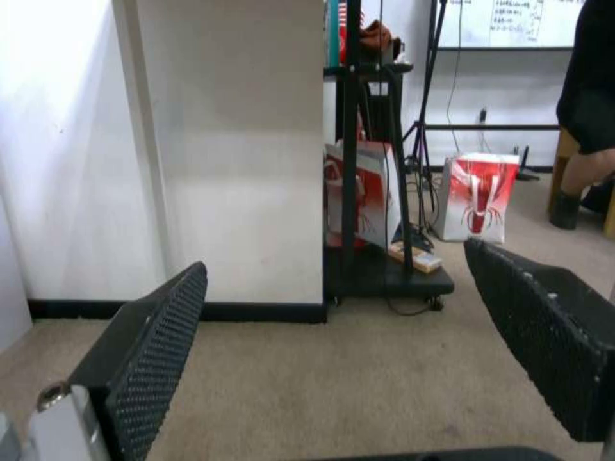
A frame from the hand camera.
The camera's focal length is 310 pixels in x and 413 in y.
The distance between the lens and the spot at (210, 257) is 90.1cm.
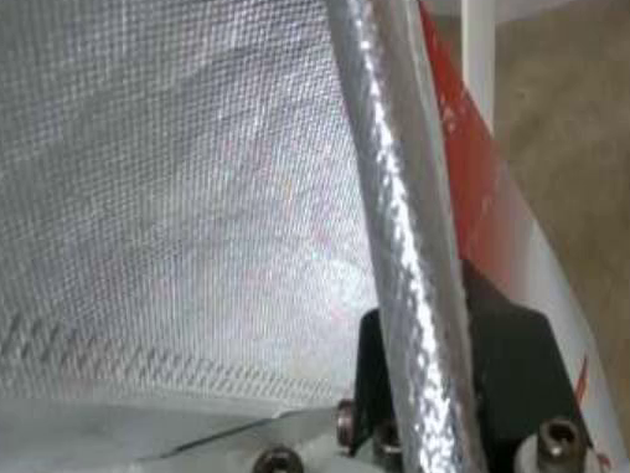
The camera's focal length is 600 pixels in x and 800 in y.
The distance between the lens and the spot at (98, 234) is 17.8cm.
